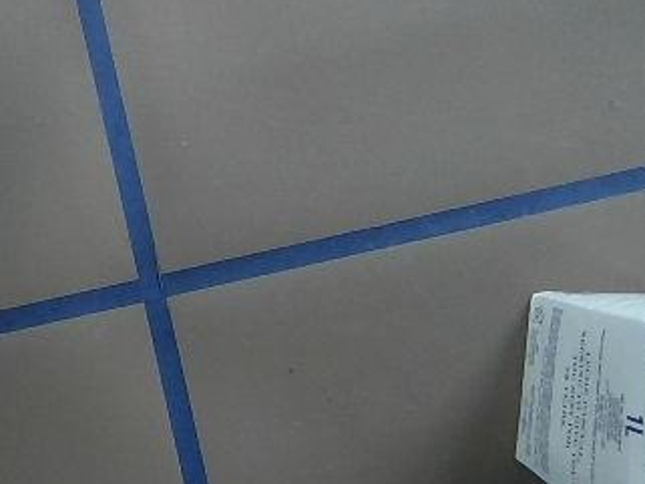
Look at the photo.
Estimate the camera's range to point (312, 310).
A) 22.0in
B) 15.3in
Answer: B
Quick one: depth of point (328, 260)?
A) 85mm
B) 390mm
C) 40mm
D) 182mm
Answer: B
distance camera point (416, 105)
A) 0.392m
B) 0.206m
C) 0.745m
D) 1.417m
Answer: A
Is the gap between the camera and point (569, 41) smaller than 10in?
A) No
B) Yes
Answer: A
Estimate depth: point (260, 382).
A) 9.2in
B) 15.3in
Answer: B
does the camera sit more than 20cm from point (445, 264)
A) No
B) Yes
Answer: B
